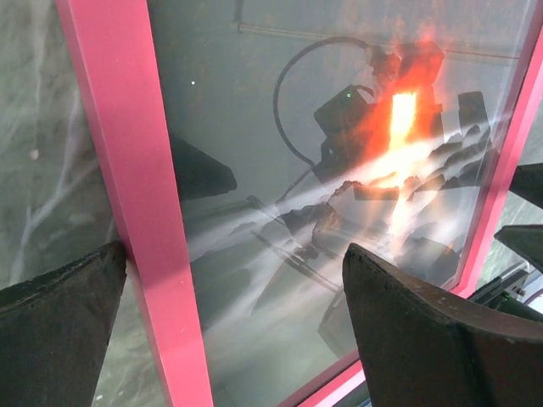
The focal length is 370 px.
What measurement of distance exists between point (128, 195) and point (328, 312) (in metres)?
0.187

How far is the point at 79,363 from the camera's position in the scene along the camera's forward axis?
4.09 inches

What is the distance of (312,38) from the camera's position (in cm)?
15.7

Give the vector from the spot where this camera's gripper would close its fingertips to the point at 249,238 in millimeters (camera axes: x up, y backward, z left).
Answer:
(1, -35, -4)

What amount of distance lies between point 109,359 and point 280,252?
0.331ft

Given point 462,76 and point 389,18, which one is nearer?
point 389,18

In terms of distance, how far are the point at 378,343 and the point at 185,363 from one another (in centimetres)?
10.7

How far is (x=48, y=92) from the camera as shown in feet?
0.364

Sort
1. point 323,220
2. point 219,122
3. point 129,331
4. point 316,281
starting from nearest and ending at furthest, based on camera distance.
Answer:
point 219,122
point 129,331
point 323,220
point 316,281

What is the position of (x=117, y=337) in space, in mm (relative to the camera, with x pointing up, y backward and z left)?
(-62, -166, 72)

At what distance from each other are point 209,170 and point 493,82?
0.234m

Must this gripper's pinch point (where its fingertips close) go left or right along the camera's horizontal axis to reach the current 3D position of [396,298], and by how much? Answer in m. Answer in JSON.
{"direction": "right", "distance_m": 0.048}

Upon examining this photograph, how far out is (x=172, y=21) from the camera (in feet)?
0.395

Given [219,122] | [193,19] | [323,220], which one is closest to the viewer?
[193,19]

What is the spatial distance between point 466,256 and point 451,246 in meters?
0.045

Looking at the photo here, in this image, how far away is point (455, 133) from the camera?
10.70 inches

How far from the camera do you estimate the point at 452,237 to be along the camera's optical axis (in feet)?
1.130

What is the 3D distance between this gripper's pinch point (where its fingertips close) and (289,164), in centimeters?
5.5

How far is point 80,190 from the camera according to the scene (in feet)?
0.423

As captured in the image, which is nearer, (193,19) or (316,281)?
(193,19)

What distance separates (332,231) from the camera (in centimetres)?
22.7

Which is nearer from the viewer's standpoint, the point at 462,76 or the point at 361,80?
the point at 361,80

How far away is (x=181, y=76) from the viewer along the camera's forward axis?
0.422 feet

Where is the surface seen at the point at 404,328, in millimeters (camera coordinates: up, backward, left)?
(-31, -92, -33)

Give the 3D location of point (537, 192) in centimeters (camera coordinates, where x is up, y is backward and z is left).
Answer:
(1.0, -34.4, -24.0)

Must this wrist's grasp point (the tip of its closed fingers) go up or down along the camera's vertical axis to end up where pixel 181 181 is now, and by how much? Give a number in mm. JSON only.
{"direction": "up", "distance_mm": 27}

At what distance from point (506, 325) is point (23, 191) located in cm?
13.9
